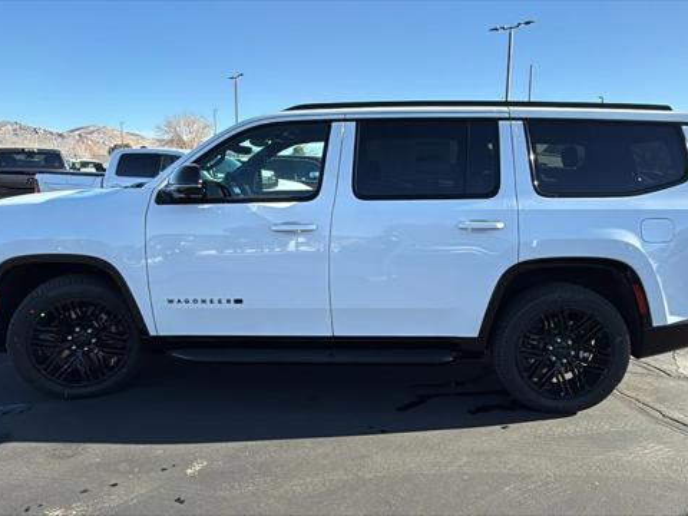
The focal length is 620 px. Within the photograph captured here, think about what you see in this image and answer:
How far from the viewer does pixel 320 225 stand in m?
4.06

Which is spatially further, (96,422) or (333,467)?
(96,422)

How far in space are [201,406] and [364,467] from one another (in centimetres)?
146

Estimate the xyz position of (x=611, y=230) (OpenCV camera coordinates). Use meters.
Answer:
(1.74, -0.18, 3.98)

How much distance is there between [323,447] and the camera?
3738 millimetres

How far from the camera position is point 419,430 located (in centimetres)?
398

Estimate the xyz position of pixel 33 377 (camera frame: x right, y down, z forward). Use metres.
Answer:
(-2.18, 0.84, 4.40)

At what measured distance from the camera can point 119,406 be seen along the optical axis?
4.36 m

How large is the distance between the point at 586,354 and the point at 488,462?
47.3 inches

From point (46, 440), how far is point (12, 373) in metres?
1.51

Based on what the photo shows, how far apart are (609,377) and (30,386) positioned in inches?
165

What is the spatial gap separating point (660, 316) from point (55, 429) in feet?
13.2

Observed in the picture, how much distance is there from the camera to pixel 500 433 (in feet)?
12.9

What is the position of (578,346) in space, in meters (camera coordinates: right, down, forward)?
(1.62, 0.61, 4.21)

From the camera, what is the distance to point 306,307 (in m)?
4.14

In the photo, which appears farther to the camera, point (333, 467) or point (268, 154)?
point (268, 154)

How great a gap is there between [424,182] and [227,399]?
212 centimetres

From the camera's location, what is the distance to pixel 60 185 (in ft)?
34.0

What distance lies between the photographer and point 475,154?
4.16 metres

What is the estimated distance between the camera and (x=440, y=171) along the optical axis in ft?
13.6
